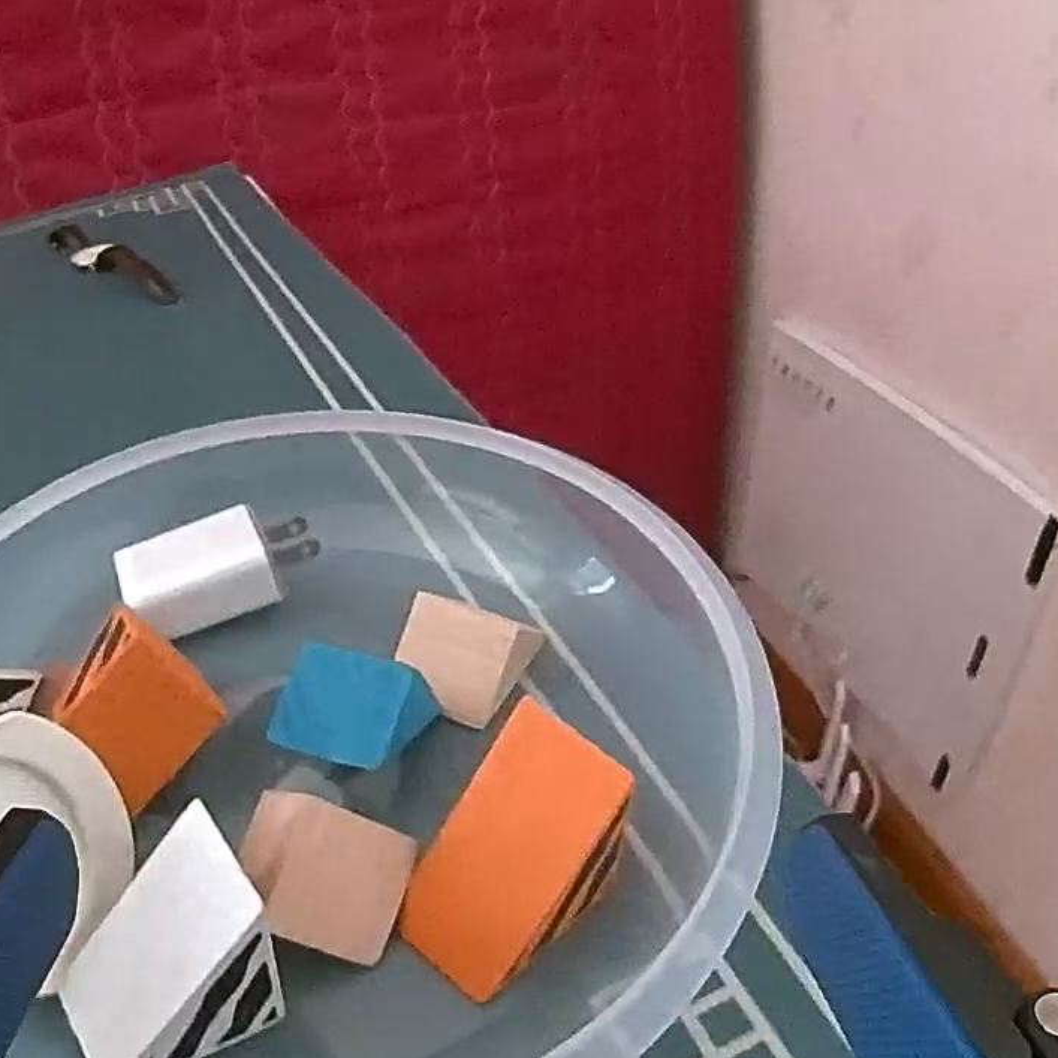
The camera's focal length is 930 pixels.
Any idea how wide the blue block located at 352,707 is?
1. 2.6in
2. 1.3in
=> 2. 1.3in
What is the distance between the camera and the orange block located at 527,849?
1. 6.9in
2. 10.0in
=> 1. 6.9in
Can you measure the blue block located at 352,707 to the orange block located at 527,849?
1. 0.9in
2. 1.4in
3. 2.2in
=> 3. 2.2in
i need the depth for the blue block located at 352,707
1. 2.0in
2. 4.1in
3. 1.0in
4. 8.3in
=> 4. 8.3in
